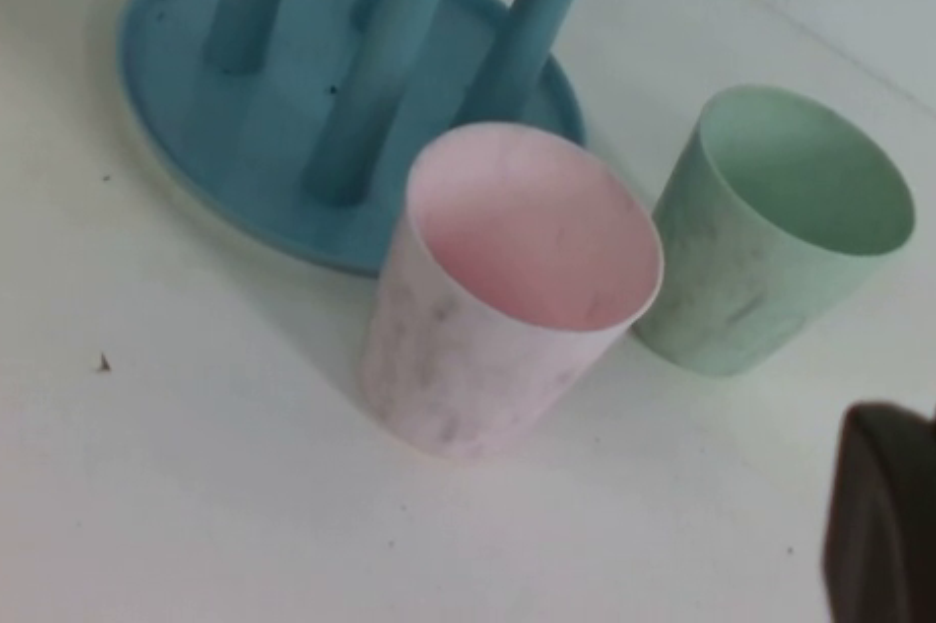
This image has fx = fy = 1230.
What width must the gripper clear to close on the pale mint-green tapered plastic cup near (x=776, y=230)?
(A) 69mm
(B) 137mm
(A)
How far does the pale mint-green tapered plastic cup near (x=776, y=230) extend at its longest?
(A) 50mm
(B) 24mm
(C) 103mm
(C)
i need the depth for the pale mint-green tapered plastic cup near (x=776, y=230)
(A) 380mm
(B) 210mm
(A)
